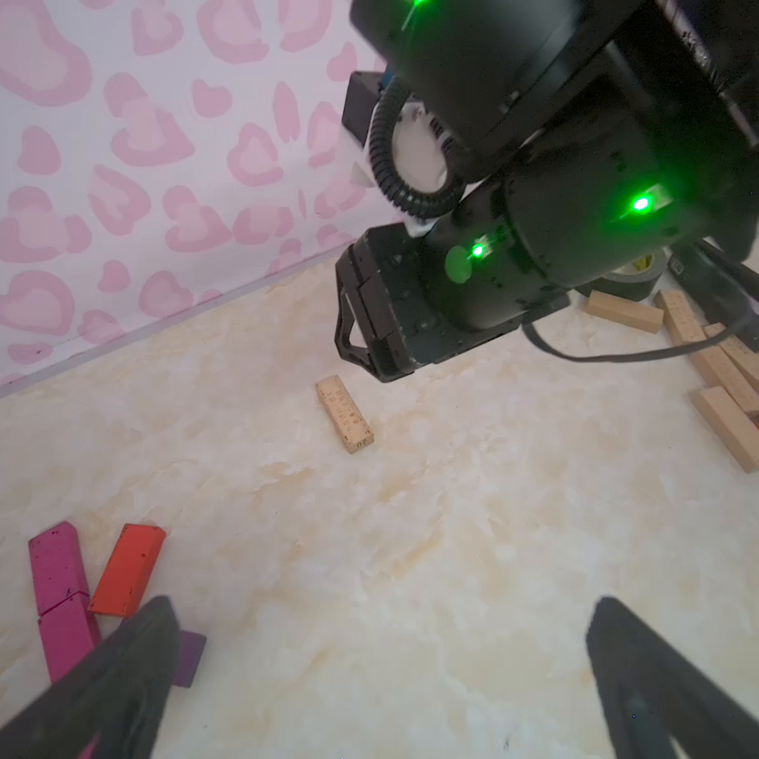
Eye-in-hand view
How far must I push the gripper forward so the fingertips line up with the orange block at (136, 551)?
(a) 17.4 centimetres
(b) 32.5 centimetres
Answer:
a
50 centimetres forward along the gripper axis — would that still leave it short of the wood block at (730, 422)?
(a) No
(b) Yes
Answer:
a
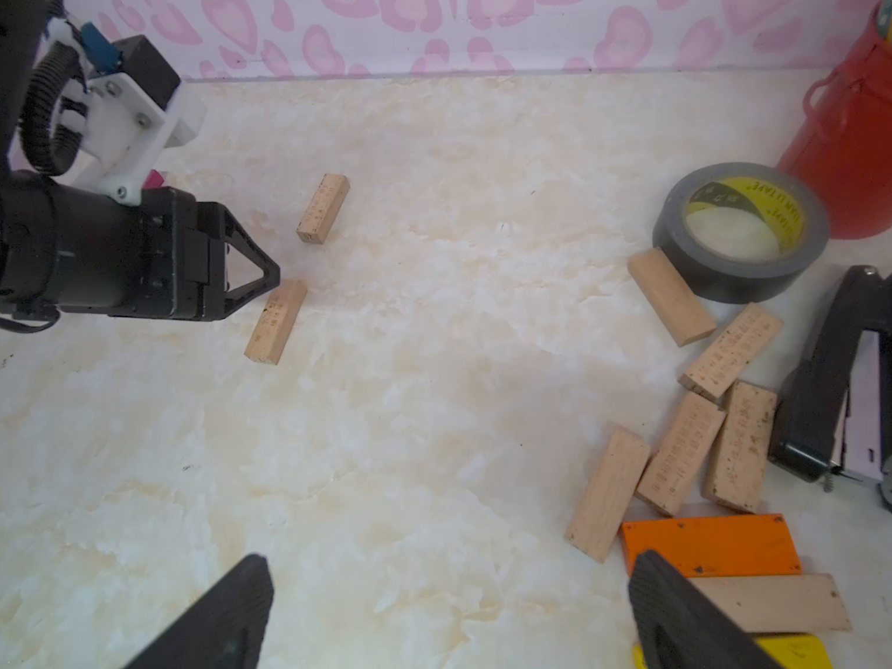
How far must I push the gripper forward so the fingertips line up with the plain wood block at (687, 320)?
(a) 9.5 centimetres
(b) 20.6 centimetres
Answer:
b
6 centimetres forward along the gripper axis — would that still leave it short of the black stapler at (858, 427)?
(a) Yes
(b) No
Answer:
a
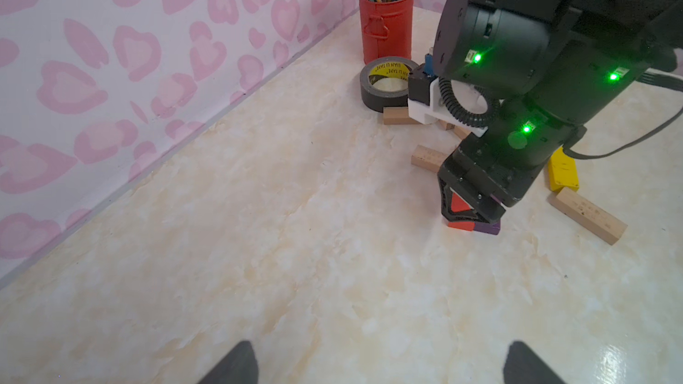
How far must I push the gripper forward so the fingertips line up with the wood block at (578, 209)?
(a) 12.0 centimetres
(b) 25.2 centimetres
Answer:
b
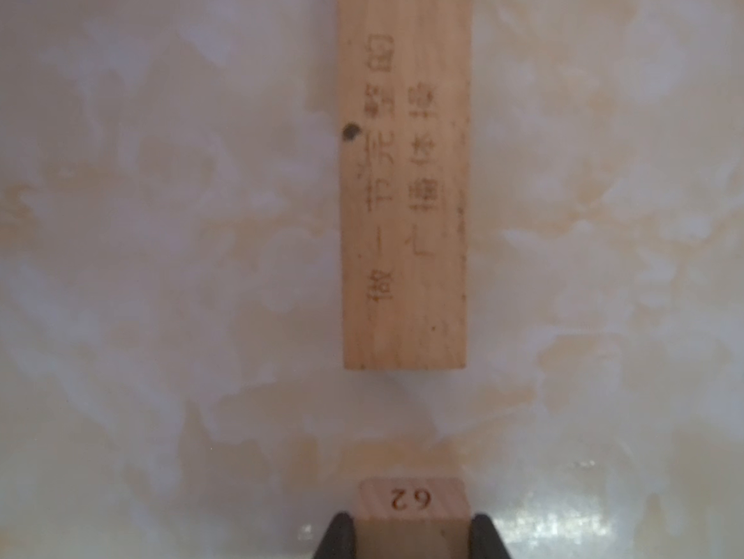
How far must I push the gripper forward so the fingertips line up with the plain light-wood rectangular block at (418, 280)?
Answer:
0.9 centimetres
